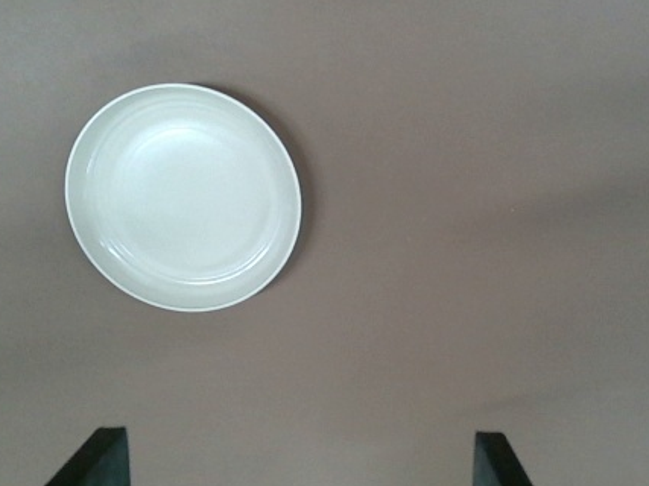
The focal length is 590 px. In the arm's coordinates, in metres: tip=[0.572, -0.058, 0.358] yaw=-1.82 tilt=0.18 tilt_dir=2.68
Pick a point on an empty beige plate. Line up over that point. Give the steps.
Empty beige plate: at (184, 196)
Going straight down, the gripper lands at: (344, 181)
Offset right in the picture ≈ -0.138 m
Offset up in the picture ≈ -0.012 m
Picture right, in the arm's axes = (cos(yaw), sin(yaw)) = (cos(-1.82), sin(-1.82)) = (-0.247, -0.969)
Picture up, in the arm's axes = (-sin(yaw), cos(yaw)) = (0.969, -0.247)
Move = offset right · picture right + offset up · picture up = -0.138 · (-0.247, -0.969) + (-0.012) · (0.969, -0.247) = (0.022, 0.137) m
Target = tip + move = (0.572, -0.058) + (0.022, 0.137) = (0.594, 0.079) m
Length of the move = √(0.022² + 0.137²) = 0.139 m
Lined up already (within 0.02 m)? 0.139 ≥ 0.02, so no
